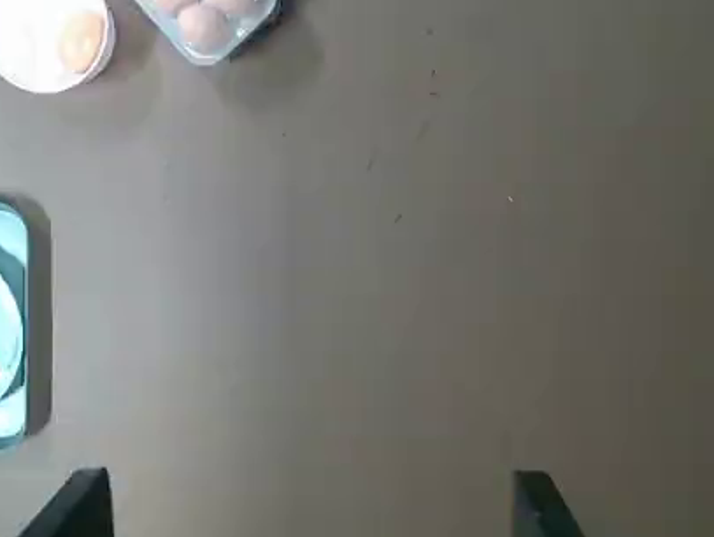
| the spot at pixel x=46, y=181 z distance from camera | 64.8 centimeters |
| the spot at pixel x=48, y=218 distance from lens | 65.4 centimeters |
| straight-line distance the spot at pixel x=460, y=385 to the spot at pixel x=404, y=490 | 12.0 centimeters |
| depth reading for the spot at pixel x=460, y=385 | 65.4 centimeters |
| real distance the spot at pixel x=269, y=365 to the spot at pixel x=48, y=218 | 25.7 centimeters |
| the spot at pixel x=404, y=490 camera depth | 67.3 centimeters |
